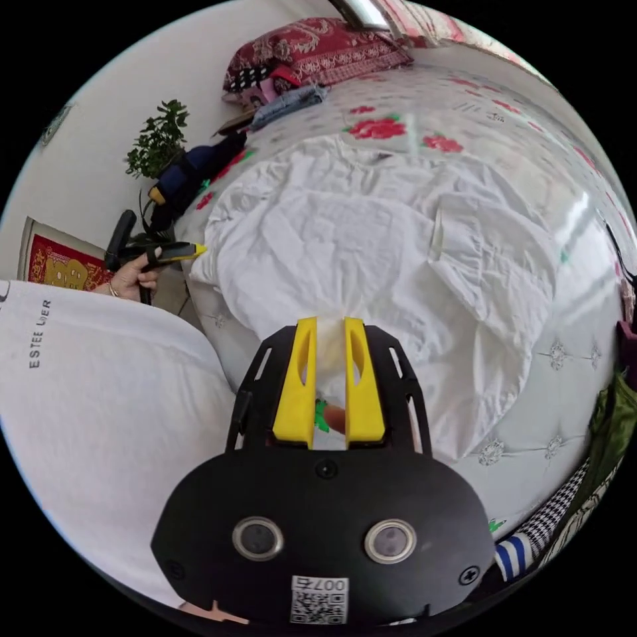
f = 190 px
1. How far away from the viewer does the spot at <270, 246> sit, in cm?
24.1 centimeters
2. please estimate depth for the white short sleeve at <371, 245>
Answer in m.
0.219 meters
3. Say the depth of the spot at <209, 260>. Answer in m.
0.331 meters
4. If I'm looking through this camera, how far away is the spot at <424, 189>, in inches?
8.8 inches
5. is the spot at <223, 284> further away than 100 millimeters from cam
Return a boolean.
True
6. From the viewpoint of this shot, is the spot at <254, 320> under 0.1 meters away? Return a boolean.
False
